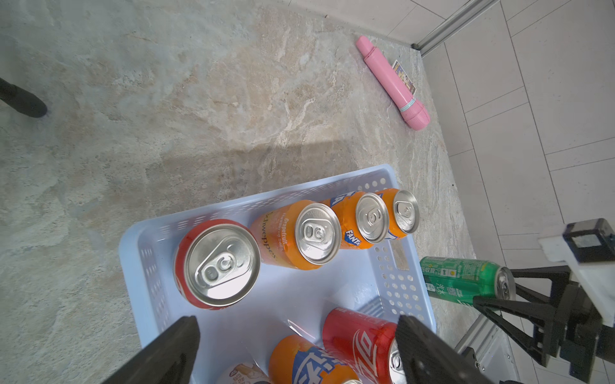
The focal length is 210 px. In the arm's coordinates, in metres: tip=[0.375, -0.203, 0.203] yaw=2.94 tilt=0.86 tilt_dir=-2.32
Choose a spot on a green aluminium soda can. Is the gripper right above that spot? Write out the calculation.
Green aluminium soda can: pixel (458, 279)
Where the gripper would land: (247, 298)
Error right in the image ≈ 0.325 m
Error up in the image ≈ -0.003 m
Image right, in the arm's axes = (cos(yaw), sin(yaw)) = (cos(2.94), sin(2.94)) = (-0.980, 0.200)
Image up, in the arm's axes = (-sin(yaw), cos(yaw)) = (-0.200, -0.980)
Move = error right * image right + error up * image up = 0.325 * (-0.980, 0.200) + (-0.003) * (-0.200, -0.980) = (-0.318, 0.068) m
Goal = tip + move = (0.375, -0.203) + (-0.318, 0.068) = (0.057, -0.135) m
Distance to move = sqrt((-0.318)^2 + 0.068^2) = 0.325 m
Lined up (within 0.02 m)? 0.325 >= 0.02, so no
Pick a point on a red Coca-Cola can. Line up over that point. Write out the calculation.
Red Coca-Cola can: pixel (357, 335)
Where the gripper would land: (247, 298)
Error right in the image ≈ 0.151 m
Error up in the image ≈ -0.057 m
Image right, in the arm's axes = (cos(yaw), sin(yaw)) = (cos(2.94), sin(2.94)) = (-0.980, 0.200)
Image up, in the arm's axes = (-sin(yaw), cos(yaw)) = (-0.200, -0.980)
Move = error right * image right + error up * image up = 0.151 * (-0.980, 0.200) + (-0.057) * (-0.200, -0.980) = (-0.137, 0.086) m
Goal = tip + move = (0.375, -0.203) + (-0.137, 0.086) = (0.238, -0.117) m
Distance to move = sqrt((-0.137)^2 + 0.086^2) = 0.162 m
Lined up before moving (within 0.02 m)? 0.162 >= 0.02, so no
